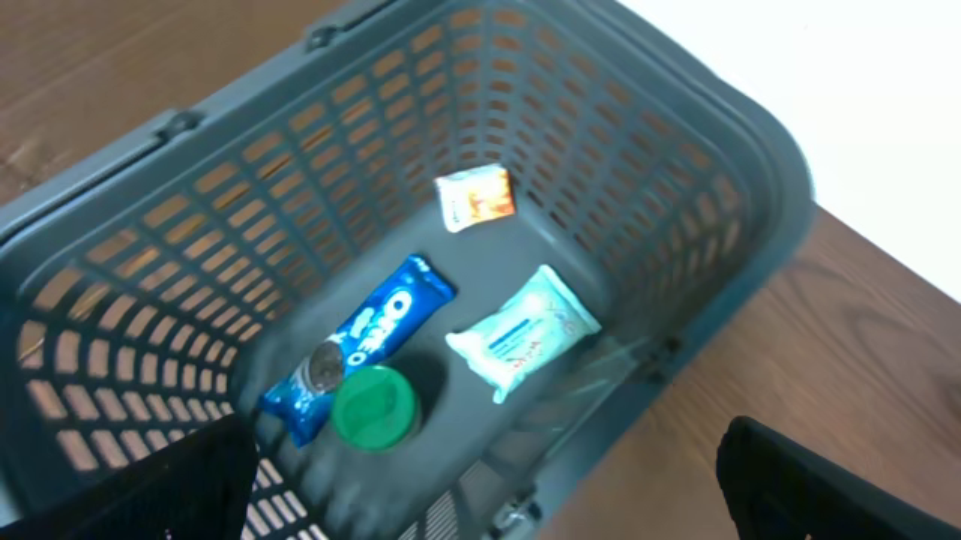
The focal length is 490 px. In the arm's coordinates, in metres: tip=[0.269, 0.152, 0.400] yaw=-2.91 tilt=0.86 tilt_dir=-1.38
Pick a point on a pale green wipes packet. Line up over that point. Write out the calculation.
Pale green wipes packet: at (542, 321)
Spot straight below the gripper: (460, 468)
Offset right in the picture: about 0.077 m
Offset up in the picture: about 0.133 m
Picture right, in the arm's axes = (cos(yaw), sin(yaw)) = (cos(-2.91), sin(-2.91)) = (-0.973, -0.230)
Picture up, in the arm's axes = (-sin(yaw), cos(yaw)) = (0.230, -0.973)
Move = offset right * picture right + offset up * picture up = 0.077 * (-0.973, -0.230) + 0.133 * (0.230, -0.973) = (-0.044, -0.147) m
Goal = tip + move = (0.269, 0.152) + (-0.044, -0.147) = (0.225, 0.005) m
Length of the move = sqrt((-0.044)^2 + (-0.147)^2) = 0.153 m
Lined up before the move (within 0.02 m)? 0.153 >= 0.02, so no
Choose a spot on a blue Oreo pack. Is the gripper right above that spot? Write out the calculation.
Blue Oreo pack: at (415, 291)
Spot straight below the gripper: (460, 468)
Offset right in the picture: about -0.048 m
Offset up in the picture: about 0.160 m
Picture right, in the arm's axes = (cos(yaw), sin(yaw)) = (cos(-2.91), sin(-2.91)) = (-0.973, -0.230)
Picture up, in the arm's axes = (-sin(yaw), cos(yaw)) = (0.230, -0.973)
Move = offset right * picture right + offset up * picture up = -0.048 * (-0.973, -0.230) + 0.160 * (0.230, -0.973) = (0.084, -0.145) m
Goal = tip + move = (0.269, 0.152) + (0.084, -0.145) = (0.353, 0.007) m
Length of the move = sqrt(0.084^2 + (-0.145)^2) = 0.168 m
Lined up (within 0.02 m)? 0.168 >= 0.02, so no
